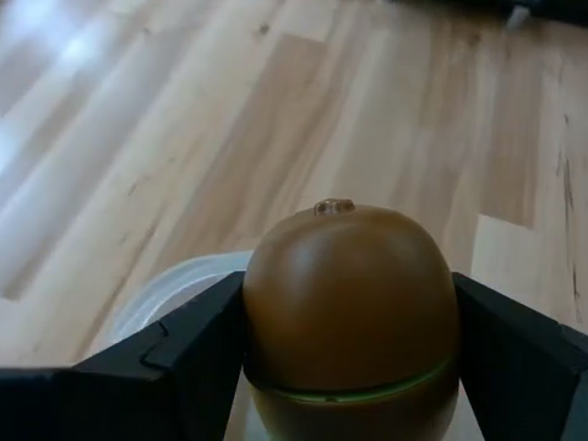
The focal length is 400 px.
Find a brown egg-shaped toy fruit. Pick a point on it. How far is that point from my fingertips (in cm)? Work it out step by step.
Where the fingertips would meet: at (354, 292), depth ≈ 11.0 cm
Brown egg-shaped toy fruit: at (352, 294), depth ≈ 8.0 cm
Ahead = object depth − fingertip depth = 8.0 − 11.0 = -3.0 cm
Right of the fingertips ≈ -0.3 cm
Down from the fingertips ≈ -0.5 cm
Straight-line distance = √(ahead² + right² + down²) = √((-3.0)² + (-0.3)² + (-0.5)²) = 3.1 cm
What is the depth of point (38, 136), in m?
0.248
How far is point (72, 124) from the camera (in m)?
0.253
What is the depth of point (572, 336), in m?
0.071
